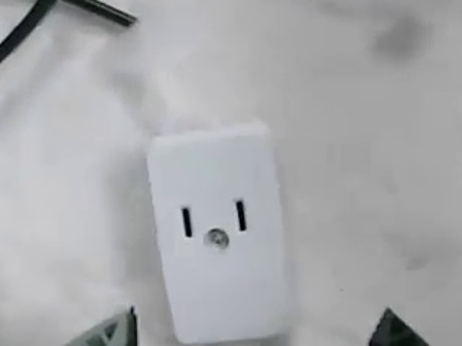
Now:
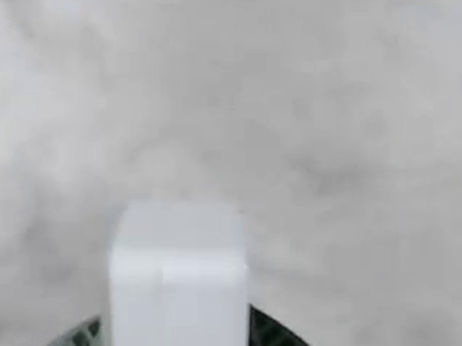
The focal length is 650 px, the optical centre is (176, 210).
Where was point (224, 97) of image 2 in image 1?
[320, 182]
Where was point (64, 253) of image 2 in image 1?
[174, 323]
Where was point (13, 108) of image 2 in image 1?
[135, 194]
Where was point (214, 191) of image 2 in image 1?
[312, 266]
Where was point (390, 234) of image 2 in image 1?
out of view
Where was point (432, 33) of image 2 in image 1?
out of view
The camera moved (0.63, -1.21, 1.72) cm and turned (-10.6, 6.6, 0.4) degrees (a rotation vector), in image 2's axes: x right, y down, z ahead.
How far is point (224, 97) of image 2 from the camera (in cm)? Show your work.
Same point in image 1: (320, 182)
Lens distortion: small
Without the rotation = (320, 182) rotated by (10.6, -6.6, -0.4) degrees = (245, 60)
Shift in y = 60 - 97 = -37 px
Pixels from centre = 60 - 210 = -150 px
Depth = (focal length * move down - pixels from centre * move ahead) / shift = (650 * (-1.21) - (-150) * 1.72) / (-37) = (-786.5 - (-258)) / (-37) = -528.5 / (-37) = 14.3 cm
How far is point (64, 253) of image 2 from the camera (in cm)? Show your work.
Same point in image 1: (174, 323)
Lens distortion: small
Without the rotation = (174, 323) rotated by (10.6, -6.6, -0.4) degrees = (100, 202)
Shift in y = 202 - 253 = -51 px
Pixels from centre = 202 - 210 = -8 px
Depth = (focal length * move down - pixels from centre * move ahead) / shift = (650 * (-1.21) - (-8) * 1.72) / (-51) = (-786.5 - (-13.76)) / (-51) = -772.74 / (-51) = 15.2 cm
